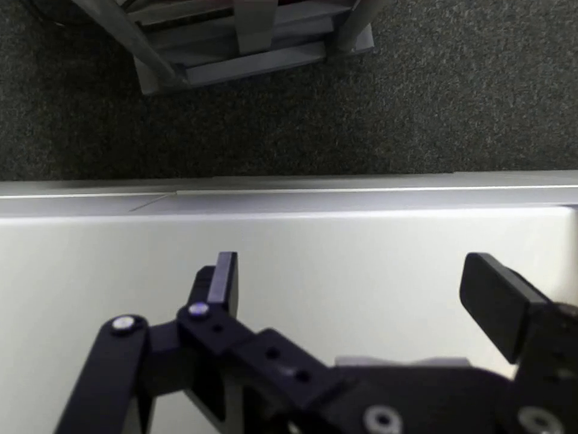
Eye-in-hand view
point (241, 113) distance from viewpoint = 44 inches
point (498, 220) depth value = 11 inches
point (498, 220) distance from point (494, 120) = 42 inches
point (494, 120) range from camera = 47 inches
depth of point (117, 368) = 3 inches
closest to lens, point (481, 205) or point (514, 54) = point (481, 205)
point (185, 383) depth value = 4 inches
